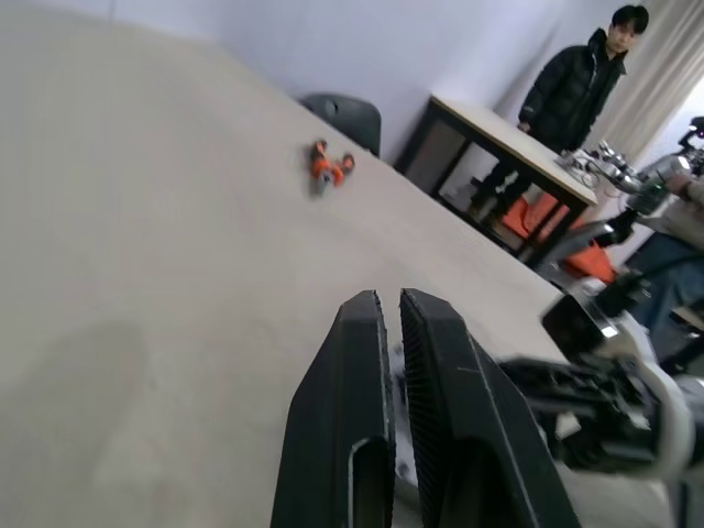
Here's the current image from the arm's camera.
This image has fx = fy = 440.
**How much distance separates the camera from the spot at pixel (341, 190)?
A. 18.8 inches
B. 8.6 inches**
A

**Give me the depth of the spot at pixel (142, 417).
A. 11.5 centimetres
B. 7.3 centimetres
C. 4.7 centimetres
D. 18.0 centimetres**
D

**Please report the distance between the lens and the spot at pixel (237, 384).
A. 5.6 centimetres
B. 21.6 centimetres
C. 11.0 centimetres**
B

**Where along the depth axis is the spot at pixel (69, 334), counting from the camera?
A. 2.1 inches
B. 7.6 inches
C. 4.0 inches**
B

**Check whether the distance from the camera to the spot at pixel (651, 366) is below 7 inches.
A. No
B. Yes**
A

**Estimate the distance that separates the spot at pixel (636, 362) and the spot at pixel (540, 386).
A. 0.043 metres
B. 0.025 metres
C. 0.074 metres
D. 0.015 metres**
C

